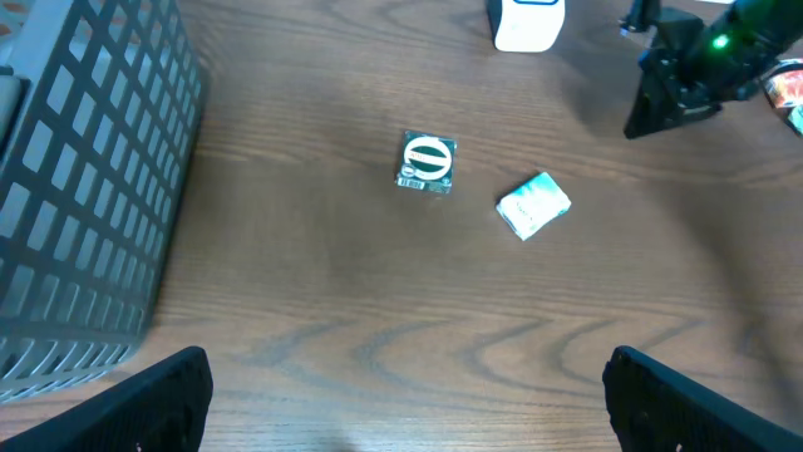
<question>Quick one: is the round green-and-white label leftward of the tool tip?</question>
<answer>no</answer>
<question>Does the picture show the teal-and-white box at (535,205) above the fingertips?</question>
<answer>yes</answer>
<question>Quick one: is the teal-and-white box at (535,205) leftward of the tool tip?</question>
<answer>no</answer>
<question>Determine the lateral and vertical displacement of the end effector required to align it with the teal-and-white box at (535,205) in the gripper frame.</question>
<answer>right 5.9 inches and down 4.5 inches</answer>
